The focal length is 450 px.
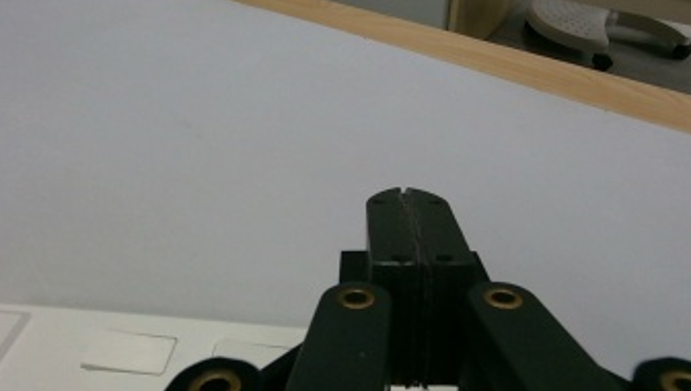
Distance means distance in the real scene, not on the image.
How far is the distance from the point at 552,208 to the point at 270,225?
0.490ft

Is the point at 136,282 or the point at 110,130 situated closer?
the point at 136,282

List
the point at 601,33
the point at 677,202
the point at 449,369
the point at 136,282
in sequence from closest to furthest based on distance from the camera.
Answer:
the point at 449,369, the point at 136,282, the point at 677,202, the point at 601,33

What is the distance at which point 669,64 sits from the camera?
1527mm

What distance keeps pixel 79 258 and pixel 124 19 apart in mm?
301

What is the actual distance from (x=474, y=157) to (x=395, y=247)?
202 millimetres

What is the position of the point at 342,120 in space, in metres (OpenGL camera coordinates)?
(-0.002, 0.050, -0.299)

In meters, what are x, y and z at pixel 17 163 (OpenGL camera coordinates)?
(-0.198, 0.019, -0.278)

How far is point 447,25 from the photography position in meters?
1.420

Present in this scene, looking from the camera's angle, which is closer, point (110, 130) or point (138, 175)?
point (138, 175)

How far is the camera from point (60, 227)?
237 millimetres

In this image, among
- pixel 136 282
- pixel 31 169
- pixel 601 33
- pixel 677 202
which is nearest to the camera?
pixel 136 282

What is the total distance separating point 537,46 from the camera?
1625 mm

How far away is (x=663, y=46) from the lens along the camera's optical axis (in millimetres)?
1620

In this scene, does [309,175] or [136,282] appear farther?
[309,175]

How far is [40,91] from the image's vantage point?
34.1cm

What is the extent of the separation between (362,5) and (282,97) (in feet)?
4.416

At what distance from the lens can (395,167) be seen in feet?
0.862

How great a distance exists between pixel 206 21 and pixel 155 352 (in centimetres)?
35.0

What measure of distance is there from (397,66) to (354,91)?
0.163 feet

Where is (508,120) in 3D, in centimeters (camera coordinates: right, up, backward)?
(11.0, 5.0, -29.4)

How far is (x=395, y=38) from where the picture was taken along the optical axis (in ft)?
1.400

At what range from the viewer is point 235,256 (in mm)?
219
